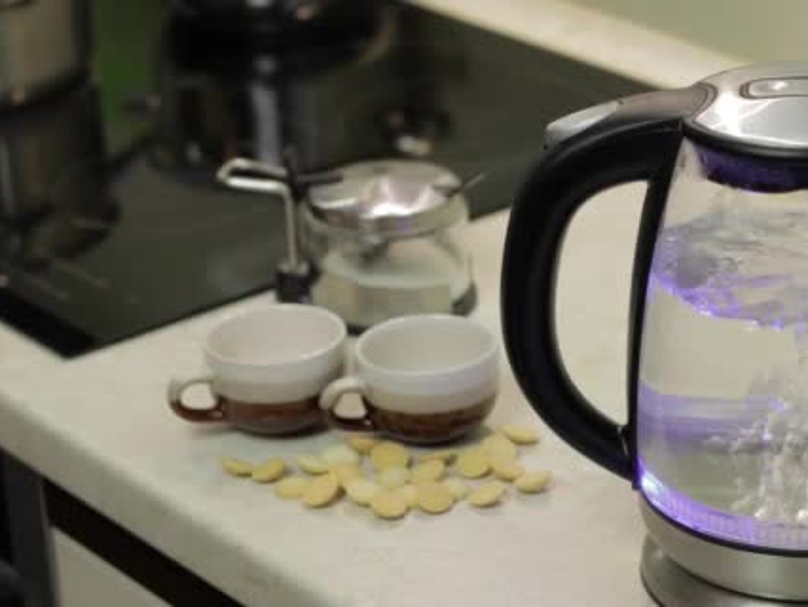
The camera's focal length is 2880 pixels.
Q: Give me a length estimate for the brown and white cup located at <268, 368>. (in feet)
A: about 0.3ft
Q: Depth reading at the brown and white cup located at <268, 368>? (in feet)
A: about 4.9ft
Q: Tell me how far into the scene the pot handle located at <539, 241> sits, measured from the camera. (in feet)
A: about 4.4ft
